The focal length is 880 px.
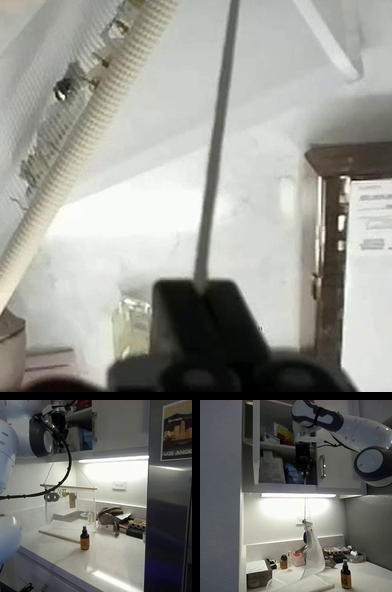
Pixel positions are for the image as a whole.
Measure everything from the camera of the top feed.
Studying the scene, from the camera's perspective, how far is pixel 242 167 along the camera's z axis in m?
0.747

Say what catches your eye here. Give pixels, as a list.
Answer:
- thin string (226, 73)

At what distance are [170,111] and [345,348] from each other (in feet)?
0.777

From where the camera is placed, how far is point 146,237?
75.5cm

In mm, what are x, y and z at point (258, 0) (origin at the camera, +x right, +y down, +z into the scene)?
(45, -149, 703)

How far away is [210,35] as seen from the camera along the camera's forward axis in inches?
27.78

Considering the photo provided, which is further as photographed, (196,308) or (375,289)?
(375,289)

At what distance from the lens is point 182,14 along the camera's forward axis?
697 mm

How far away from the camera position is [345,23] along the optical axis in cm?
72.0

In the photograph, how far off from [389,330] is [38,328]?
292 mm

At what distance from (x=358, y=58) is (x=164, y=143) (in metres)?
0.163

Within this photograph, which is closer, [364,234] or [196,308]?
[196,308]

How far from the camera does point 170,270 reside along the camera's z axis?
76.9cm

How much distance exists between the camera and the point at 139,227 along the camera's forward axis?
2.466ft

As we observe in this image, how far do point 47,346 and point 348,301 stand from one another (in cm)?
26.0

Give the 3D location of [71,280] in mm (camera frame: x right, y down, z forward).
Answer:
(-108, 74, 758)

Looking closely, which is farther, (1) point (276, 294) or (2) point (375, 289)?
(1) point (276, 294)

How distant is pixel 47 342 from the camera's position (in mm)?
774
